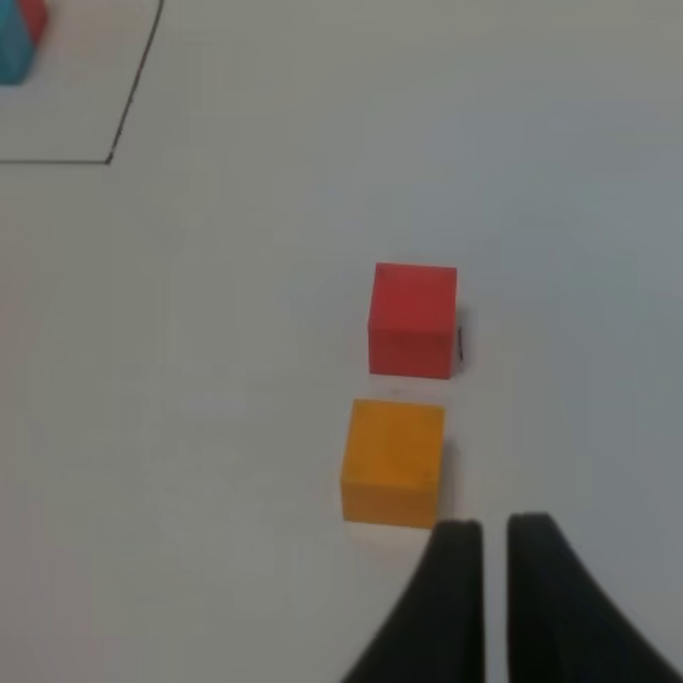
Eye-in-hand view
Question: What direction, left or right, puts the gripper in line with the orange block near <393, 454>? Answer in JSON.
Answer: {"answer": "left"}

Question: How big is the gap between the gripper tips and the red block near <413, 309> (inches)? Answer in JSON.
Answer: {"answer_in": 11.5}

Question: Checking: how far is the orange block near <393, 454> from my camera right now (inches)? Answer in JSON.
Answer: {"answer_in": 14.3}

